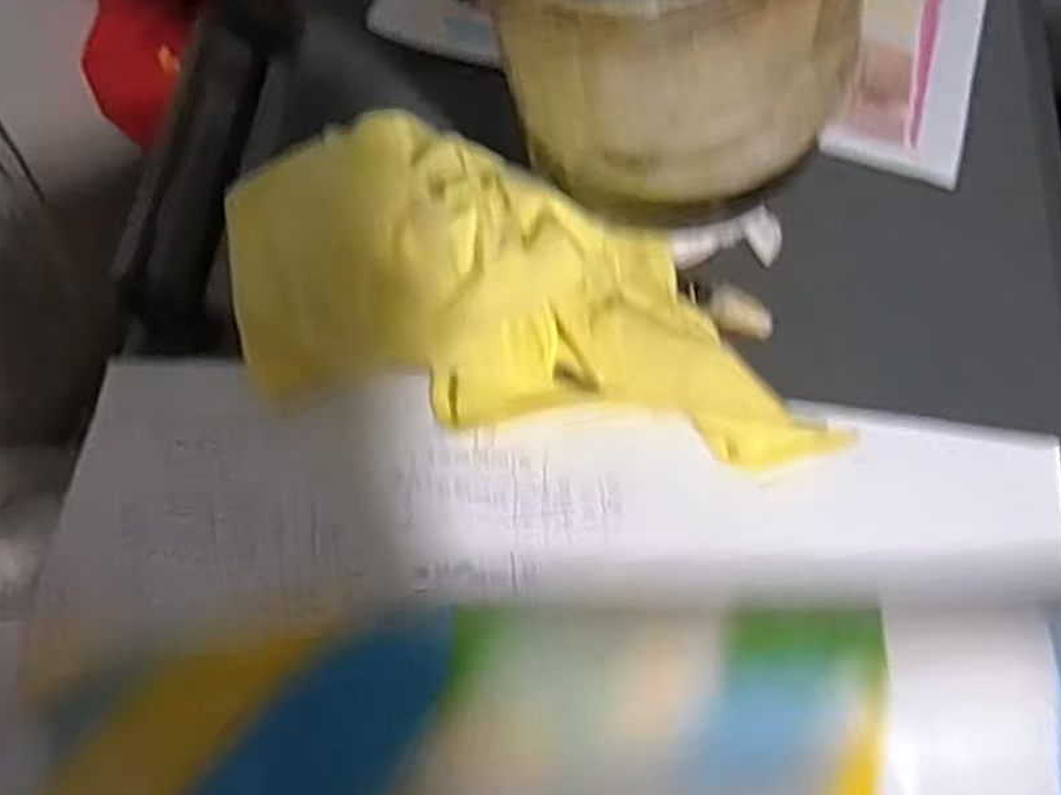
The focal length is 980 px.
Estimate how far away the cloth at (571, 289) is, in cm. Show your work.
Endpoints: (241, 349), (846, 433)
Real span ≈ 24.1 cm
Span in pixels = √((846 − 241)² + (433 − 349)²) = 611 px
Distance from the camera = focal length × real span / span in pixels = 980 × 24.1 / 611 = 38.7 cm
